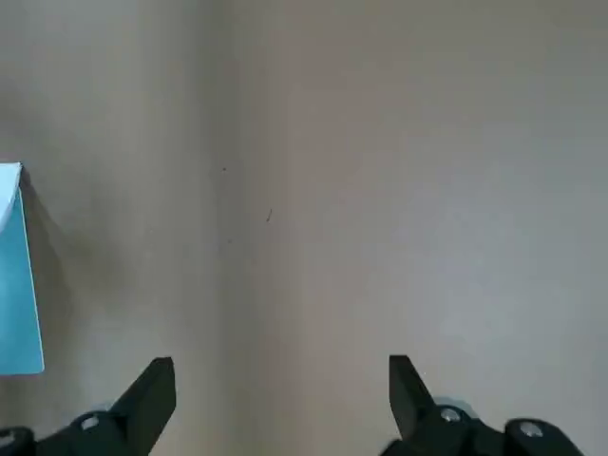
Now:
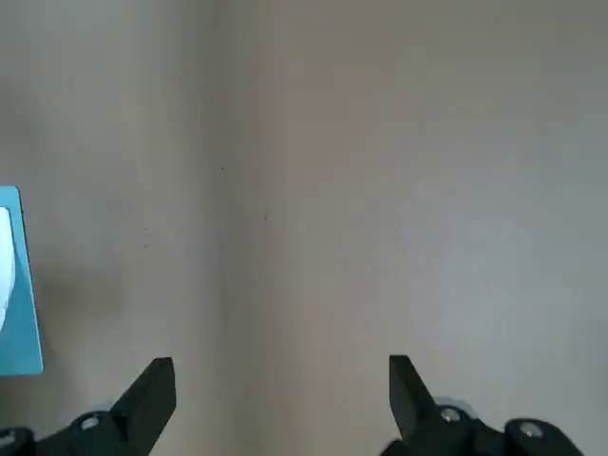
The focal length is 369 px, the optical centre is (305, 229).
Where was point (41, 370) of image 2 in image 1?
[42, 369]
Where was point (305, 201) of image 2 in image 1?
[306, 201]
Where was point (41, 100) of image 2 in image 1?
[43, 100]
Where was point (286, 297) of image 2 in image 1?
[287, 297]
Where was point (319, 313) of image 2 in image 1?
[320, 312]
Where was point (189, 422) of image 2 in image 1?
[190, 421]
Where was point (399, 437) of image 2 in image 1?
on the gripper
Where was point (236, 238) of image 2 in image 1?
[236, 238]
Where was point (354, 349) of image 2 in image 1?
[355, 349]
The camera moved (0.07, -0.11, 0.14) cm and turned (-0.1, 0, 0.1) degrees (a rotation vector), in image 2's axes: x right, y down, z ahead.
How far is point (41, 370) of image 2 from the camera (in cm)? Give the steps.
Match in image 1: (42, 369)
Lens distortion: small
Without the rotation = (42, 369) rotated by (0.1, 0, -0.1) degrees = (42, 369)
Disparity in x = 42 - 41 = 1 px, too small to triangulate
Depth: about 58.8 cm
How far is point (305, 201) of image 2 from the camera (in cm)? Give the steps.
Match in image 1: (306, 201)
Lens distortion: small
Without the rotation = (306, 201) rotated by (0.1, 0, -0.1) degrees = (306, 200)
Disparity in x = 306 - 305 = 1 px, too small to triangulate
Depth: about 57.1 cm
